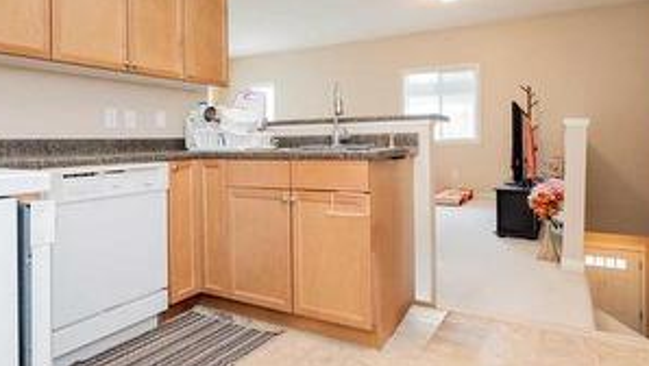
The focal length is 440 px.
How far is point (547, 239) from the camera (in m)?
3.67
